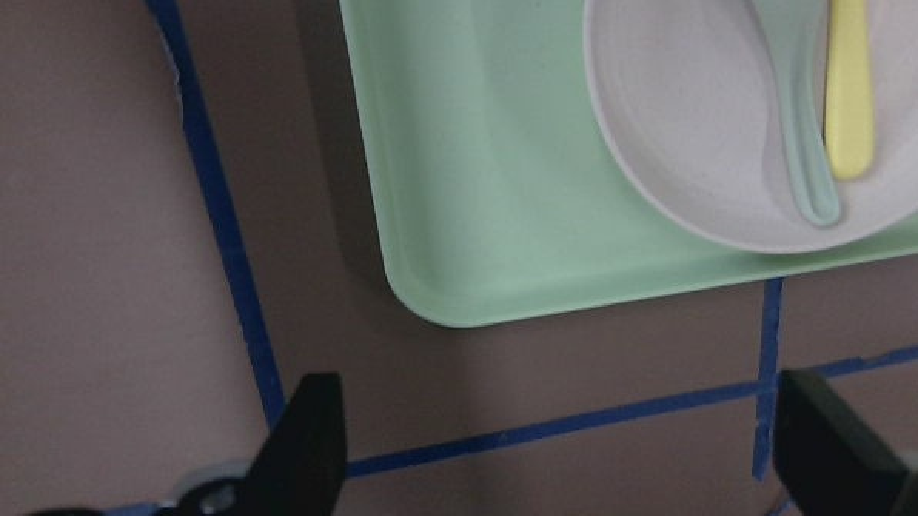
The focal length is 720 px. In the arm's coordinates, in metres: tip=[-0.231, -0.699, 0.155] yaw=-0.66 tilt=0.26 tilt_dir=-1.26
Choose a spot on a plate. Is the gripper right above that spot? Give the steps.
Plate: pixel (680, 74)
Where the gripper would land: (463, 188)
Offset right in the picture ≈ 0.092 m
Offset up in the picture ≈ 0.043 m
Picture right, in the arm's axes = (cos(yaw), sin(yaw)) = (cos(-0.66), sin(-0.66)) = (0.790, -0.613)
Picture up, in the arm's axes = (-sin(yaw), cos(yaw)) = (0.613, 0.790)
Move = offset right × picture right + offset up × picture up = 0.092 × (0.790, -0.613) + 0.043 × (0.613, 0.790) = (0.099, -0.022) m
Target = tip + move = (-0.231, -0.699) + (0.099, -0.022) = (-0.132, -0.721) m
Distance to move = √(0.099² + (-0.022)²) = 0.101 m
Lined up (within 0.02 m)? 0.101 ≥ 0.02, so no
